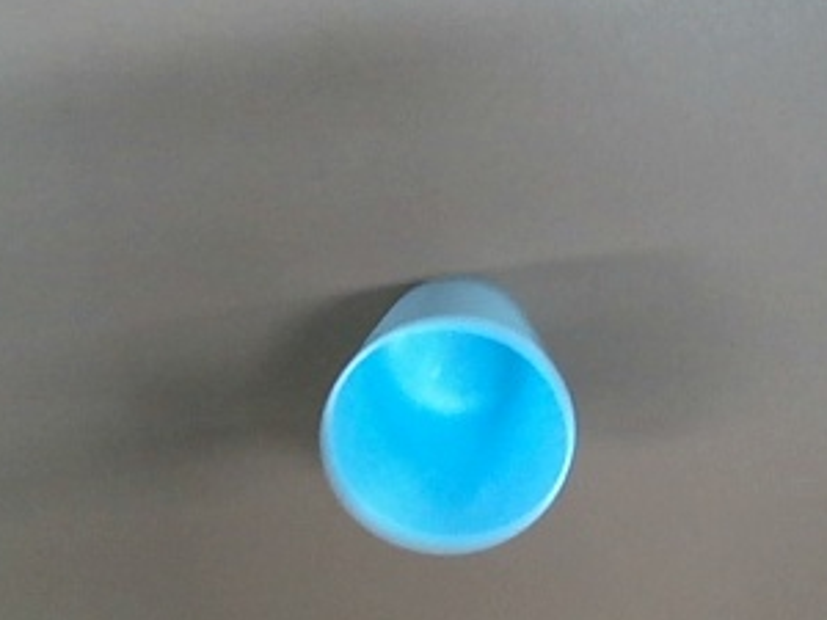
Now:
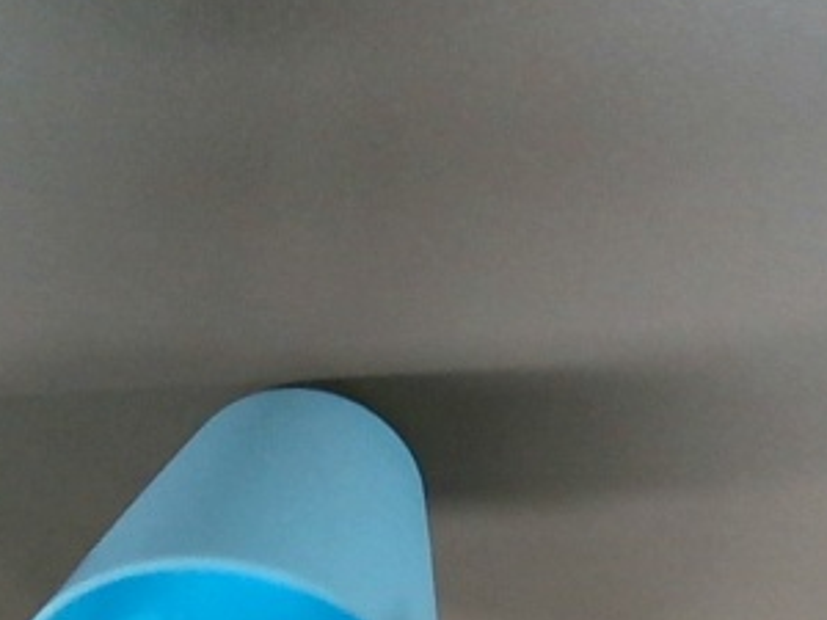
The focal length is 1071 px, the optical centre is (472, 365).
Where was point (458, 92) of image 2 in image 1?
[539, 88]
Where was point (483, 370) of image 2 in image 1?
[563, 260]
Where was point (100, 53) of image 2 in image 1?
[328, 83]
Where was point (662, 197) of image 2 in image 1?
[663, 140]
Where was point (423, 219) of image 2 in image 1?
[521, 166]
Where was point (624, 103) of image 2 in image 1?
[635, 86]
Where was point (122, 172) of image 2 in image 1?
[340, 153]
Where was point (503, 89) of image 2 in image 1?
[564, 84]
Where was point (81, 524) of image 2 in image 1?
[308, 390]
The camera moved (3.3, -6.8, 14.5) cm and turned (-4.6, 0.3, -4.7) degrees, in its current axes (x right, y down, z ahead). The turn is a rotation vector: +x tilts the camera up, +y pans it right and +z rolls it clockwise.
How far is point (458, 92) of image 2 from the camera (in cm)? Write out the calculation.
In image 1: (539, 88)
Lens distortion: small
Corrected for the turn = (539, 88) rotated by (4.6, -0.3, 4.7) degrees = (562, 1)
Parallax in x = 562 - 458 = 104 px
Pixels from centre = 562 - 472 = 90 px
Depth = (focal length * move right - pixels from centre * move ahead) / parallax = (1071 * 3.3 - 90 * 14.5) / 104 = (3534.3 - 1305) / 104 = 2229.3 / 104 = 21.4 cm
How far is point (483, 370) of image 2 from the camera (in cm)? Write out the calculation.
In image 1: (563, 260)
Lens distortion: small
Corrected for the turn = (563, 260) rotated by (4.6, -0.3, 4.7) degrees = (570, 180)
Parallax in y = 180 - 370 = -190 px
Pixels from centre = 180 - 365 = -185 px
Depth = (focal length * move down - pixels from centre * move ahead) / parallax = (1071 * (-6.8) - (-185) * 14.5) / (-190) = (-7282.8 - (-2682.5)) / (-190) = -4600.3 / (-190) = 24.2 cm
